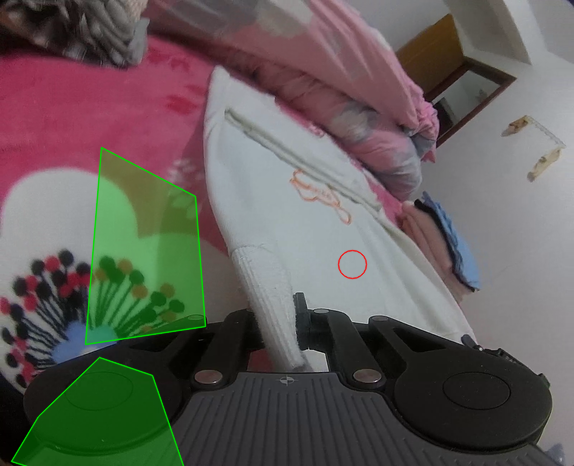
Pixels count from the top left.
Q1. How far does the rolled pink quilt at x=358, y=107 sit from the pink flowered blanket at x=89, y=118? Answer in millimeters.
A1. ~714 mm

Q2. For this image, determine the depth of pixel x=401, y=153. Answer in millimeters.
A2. ~853 mm

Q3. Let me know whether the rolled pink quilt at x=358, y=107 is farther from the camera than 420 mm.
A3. Yes

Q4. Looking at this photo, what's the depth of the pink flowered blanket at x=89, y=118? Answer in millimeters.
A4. ~172 mm

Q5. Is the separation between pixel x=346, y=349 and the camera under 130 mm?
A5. Yes

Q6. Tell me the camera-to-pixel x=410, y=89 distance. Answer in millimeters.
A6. ~684 mm

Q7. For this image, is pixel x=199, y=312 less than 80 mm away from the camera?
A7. No

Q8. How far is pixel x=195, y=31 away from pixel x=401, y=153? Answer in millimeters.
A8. ~749 mm

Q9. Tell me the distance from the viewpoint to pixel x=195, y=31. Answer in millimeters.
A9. ~414 mm

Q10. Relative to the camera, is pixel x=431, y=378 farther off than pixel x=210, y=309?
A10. No

